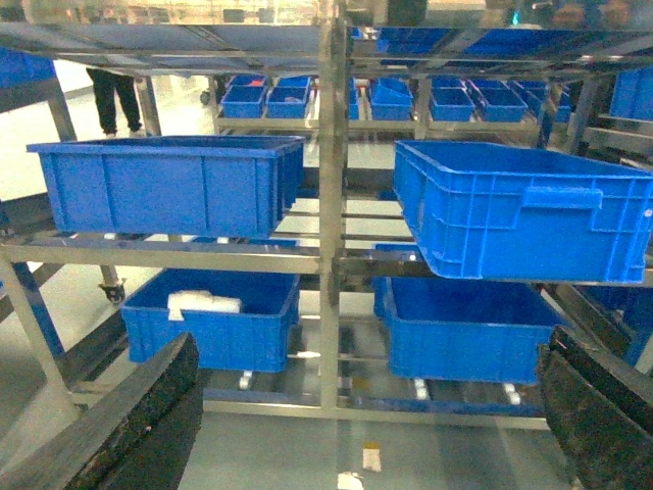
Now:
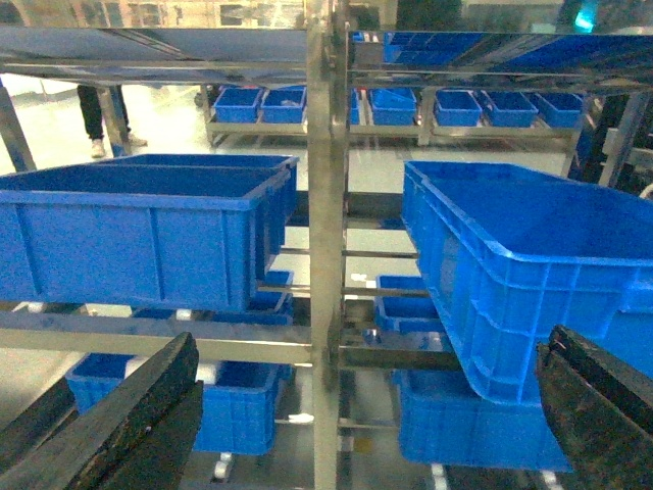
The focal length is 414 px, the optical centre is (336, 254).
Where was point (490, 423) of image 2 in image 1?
[461, 341]
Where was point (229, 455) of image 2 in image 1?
[250, 373]
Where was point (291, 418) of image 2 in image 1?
[299, 353]
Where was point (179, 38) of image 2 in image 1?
[229, 32]
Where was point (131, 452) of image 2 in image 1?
on the gripper
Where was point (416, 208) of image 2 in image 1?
[402, 173]
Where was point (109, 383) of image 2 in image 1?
[154, 314]
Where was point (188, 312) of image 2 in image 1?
[226, 239]
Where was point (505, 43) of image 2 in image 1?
[455, 35]
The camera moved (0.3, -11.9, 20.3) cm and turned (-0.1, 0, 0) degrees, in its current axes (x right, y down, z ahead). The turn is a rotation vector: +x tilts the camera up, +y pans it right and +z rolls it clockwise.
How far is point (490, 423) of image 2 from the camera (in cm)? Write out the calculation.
In image 1: (461, 341)
Lens distortion: small
Without the rotation = (461, 341) rotated by (0.1, 0, 0) degrees = (461, 340)
Shift in y = 340 - 423 = -83 px
Pixels from centre = 340 - 254 = 86 px
Depth = (focal length * move down - pixels from centre * move ahead) / shift = (414 * (-11.9) - 86 * 20.3) / (-83) = (-4926.6 - 1745.8) / (-83) = -6672.4 / (-83) = 80.4 cm
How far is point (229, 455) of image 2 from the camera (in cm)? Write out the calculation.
In image 1: (250, 373)
Lens distortion: small
Without the rotation = (250, 373) rotated by (0.1, 0, 0) degrees = (250, 372)
Shift in y = 372 - 455 = -83 px
Pixels from centre = 372 - 254 = 118 px
Depth = (focal length * move down - pixels from centre * move ahead) / shift = (414 * (-11.9) - 118 * 20.3) / (-83) = (-4926.6 - 2395.4) / (-83) = -7322 / (-83) = 88.2 cm
